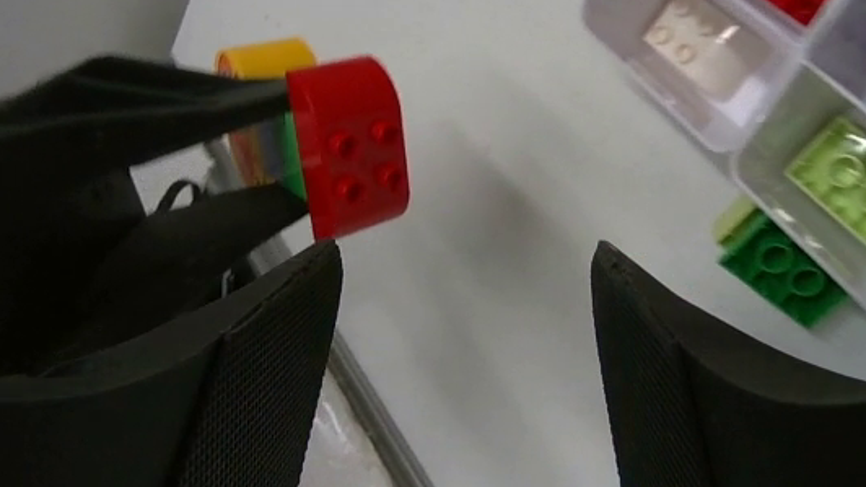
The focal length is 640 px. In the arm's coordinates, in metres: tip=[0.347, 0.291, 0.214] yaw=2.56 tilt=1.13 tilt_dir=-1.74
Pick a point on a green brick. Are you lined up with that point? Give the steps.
Green brick: at (761, 256)
Going straight down, the gripper lands at: (721, 249)
Offset right in the picture ~ 0.017 m
Offset up in the picture ~ -0.003 m
Picture right, in the arm's axes = (cos(yaw), sin(yaw)) = (cos(2.56), sin(2.56)) = (-0.836, 0.549)
Picture up, in the arm's axes = (-sin(yaw), cos(yaw)) = (-0.549, -0.836)
Move = offset right * picture right + offset up * picture up = 0.017 * (-0.836, 0.549) + (-0.003) * (-0.549, -0.836) = (-0.013, 0.012) m
Target = tip + move = (0.347, 0.291) + (-0.013, 0.012) = (0.334, 0.303) m
Distance to move = sqrt((-0.013)**2 + 0.012**2) = 0.018 m
Lined up (within 0.02 m)? 0.018 < 0.02, so yes
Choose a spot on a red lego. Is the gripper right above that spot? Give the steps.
Red lego: at (345, 105)
Going straight down, the gripper lands at: (721, 249)
Offset right in the picture ~ -0.068 m
Offset up in the picture ~ 0.047 m
Picture right, in the arm's axes = (cos(yaw), sin(yaw)) = (cos(2.56), sin(2.56)) = (-0.836, 0.549)
Picture up, in the arm's axes = (-sin(yaw), cos(yaw)) = (-0.549, -0.836)
Move = offset right * picture right + offset up * picture up = -0.068 * (-0.836, 0.549) + 0.047 * (-0.549, -0.836) = (0.031, -0.077) m
Target = tip + move = (0.347, 0.291) + (0.031, -0.077) = (0.378, 0.214) m
Distance to move = sqrt(0.031**2 + (-0.077)**2) = 0.083 m
Lined up (within 0.02 m)? 0.083 >= 0.02, so no
